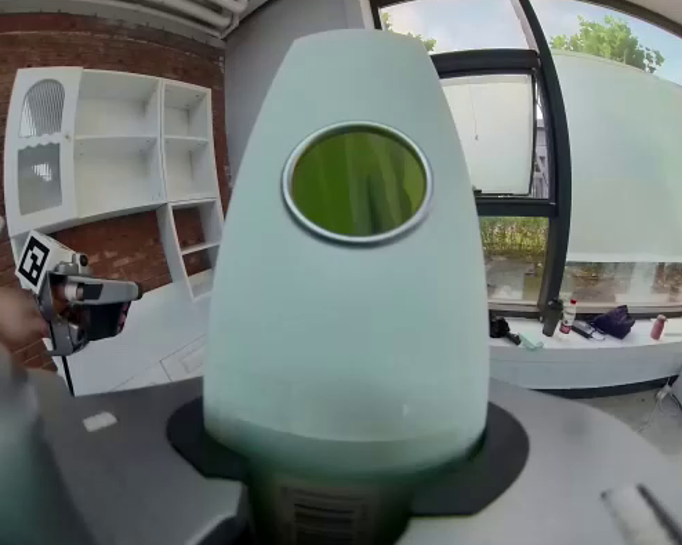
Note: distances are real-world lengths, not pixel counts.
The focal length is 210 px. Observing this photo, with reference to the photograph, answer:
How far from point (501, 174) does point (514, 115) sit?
0.368 meters

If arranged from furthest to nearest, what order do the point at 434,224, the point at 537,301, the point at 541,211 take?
the point at 537,301, the point at 541,211, the point at 434,224

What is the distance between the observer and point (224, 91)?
1142 mm

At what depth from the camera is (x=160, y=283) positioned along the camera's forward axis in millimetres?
979

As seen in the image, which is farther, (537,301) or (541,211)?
(537,301)

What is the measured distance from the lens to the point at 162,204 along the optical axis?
0.817 metres

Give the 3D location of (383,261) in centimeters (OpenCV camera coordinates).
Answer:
(1.2, -0.3, 6.0)

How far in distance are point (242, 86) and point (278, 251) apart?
177.0 cm

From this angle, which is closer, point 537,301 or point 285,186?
point 285,186

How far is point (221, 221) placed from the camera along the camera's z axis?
1.077 meters

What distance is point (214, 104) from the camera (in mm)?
1110

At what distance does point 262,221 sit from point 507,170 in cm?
148.9

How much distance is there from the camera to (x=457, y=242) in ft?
0.201

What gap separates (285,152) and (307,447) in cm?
9.8

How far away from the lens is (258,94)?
1.044 metres

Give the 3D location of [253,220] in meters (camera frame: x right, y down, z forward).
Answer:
(-0.030, -0.018, 0.067)

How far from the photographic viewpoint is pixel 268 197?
0.223ft

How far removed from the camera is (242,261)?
2.51 inches

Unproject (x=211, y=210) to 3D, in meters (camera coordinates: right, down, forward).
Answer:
(-0.750, -0.353, 1.073)

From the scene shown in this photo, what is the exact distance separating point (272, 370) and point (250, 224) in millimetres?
47

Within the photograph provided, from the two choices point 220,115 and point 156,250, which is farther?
point 220,115

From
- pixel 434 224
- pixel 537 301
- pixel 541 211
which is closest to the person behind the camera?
pixel 434 224

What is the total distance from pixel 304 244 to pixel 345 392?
4.4 cm
